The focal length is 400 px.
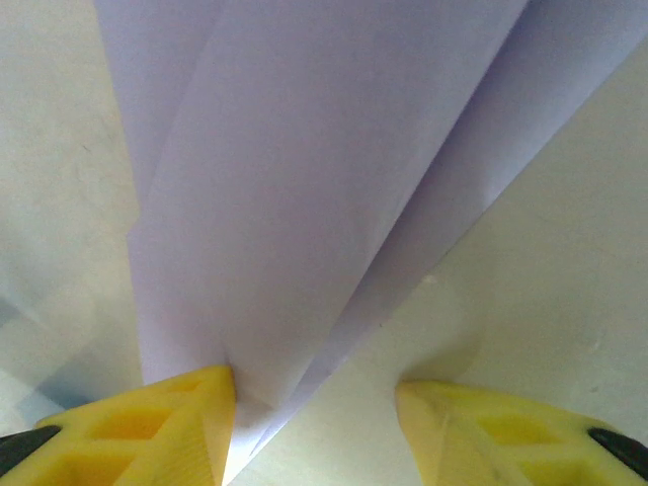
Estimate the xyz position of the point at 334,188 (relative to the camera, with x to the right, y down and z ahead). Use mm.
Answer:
(2, -9, 64)

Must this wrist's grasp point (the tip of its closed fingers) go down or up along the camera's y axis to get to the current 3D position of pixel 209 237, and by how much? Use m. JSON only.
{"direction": "up", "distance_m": 0.035}

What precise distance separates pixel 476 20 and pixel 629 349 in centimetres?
5.3

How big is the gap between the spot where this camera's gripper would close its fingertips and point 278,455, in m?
0.041

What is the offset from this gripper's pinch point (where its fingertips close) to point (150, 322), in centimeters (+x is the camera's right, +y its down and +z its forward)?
(-4.8, -1.2, 1.3)

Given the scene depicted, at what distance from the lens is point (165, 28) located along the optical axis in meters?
0.061

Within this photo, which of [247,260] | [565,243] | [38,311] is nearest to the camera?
[565,243]

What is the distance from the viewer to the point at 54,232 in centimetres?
10.2

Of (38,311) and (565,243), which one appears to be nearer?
(565,243)

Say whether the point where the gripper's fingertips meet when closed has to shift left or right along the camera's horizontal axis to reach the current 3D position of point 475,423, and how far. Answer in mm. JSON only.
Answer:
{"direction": "right", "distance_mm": 24}

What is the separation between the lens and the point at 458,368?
75 millimetres

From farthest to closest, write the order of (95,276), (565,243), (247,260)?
(95,276) → (247,260) → (565,243)

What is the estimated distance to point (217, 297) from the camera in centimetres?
9.0

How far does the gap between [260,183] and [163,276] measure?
1.62 inches

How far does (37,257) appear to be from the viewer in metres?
0.111

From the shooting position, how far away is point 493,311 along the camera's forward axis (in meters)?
0.066

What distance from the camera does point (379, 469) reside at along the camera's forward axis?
0.103 meters

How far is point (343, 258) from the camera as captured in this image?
0.232 feet

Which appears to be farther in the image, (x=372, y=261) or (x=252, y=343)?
(x=252, y=343)

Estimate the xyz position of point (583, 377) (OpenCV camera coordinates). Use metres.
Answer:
(0.044, 0.022, 0.066)

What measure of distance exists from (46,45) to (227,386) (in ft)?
0.247

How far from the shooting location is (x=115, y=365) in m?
0.128

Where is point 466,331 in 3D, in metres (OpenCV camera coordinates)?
(0.025, 0.016, 0.070)

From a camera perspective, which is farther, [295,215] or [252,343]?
[252,343]

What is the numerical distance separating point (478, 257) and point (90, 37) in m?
0.074

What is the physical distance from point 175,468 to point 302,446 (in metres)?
0.058

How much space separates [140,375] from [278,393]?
53mm
